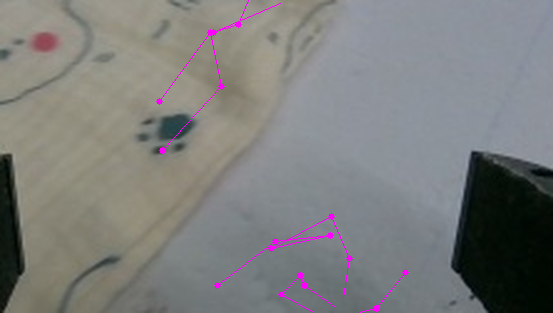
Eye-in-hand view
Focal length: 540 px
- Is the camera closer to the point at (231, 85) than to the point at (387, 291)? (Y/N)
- N
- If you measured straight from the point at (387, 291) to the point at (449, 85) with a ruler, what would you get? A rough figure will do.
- 7 cm
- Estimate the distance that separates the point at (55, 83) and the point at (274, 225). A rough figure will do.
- 7 cm
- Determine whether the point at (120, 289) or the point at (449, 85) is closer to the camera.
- the point at (120, 289)
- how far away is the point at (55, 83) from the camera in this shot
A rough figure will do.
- 15 cm
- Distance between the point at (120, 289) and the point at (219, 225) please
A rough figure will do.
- 3 cm
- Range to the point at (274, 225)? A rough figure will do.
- 13 cm
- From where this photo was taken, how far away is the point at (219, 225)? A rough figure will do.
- 13 cm
